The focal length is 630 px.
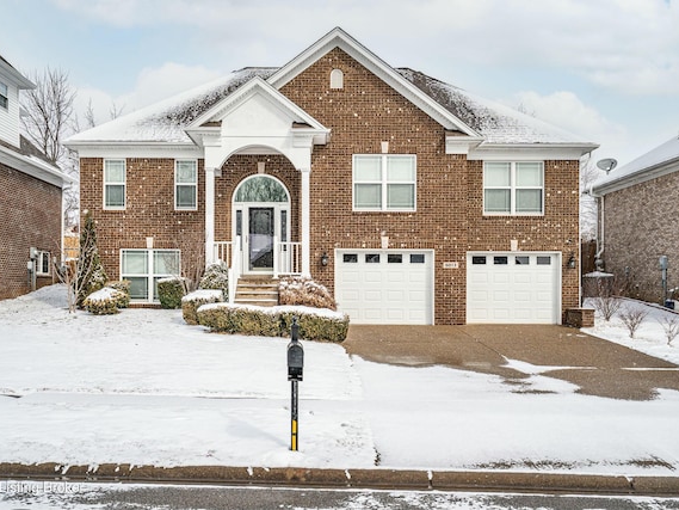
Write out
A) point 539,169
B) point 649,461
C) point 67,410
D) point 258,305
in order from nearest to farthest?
1. point 649,461
2. point 67,410
3. point 258,305
4. point 539,169

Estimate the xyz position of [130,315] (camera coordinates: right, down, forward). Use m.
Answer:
(-5.73, 1.67, 17.25)

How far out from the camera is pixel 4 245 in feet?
66.6

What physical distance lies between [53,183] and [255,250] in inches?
410

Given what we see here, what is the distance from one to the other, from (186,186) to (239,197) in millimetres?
1737

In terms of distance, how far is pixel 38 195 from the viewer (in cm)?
2320

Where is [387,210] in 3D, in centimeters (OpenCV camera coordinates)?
(143, -133, 1897)

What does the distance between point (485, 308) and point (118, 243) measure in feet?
38.1

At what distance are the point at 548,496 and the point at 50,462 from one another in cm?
458

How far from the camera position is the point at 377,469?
5875 mm

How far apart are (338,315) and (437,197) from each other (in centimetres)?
631

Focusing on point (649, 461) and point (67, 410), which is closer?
point (649, 461)

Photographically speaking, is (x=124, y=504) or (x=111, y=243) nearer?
(x=124, y=504)

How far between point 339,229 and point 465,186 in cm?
404

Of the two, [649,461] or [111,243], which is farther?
[111,243]

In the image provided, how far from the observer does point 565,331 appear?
58.3 ft

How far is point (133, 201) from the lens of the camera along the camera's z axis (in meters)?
19.6

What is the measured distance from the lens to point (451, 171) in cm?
1899

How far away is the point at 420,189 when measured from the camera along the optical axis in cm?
1898

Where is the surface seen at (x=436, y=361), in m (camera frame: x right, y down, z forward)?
(1.90, 2.09, 12.45)

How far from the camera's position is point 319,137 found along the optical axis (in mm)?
18135

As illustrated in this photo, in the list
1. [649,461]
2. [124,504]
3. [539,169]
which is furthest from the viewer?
[539,169]

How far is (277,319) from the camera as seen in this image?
14267 millimetres
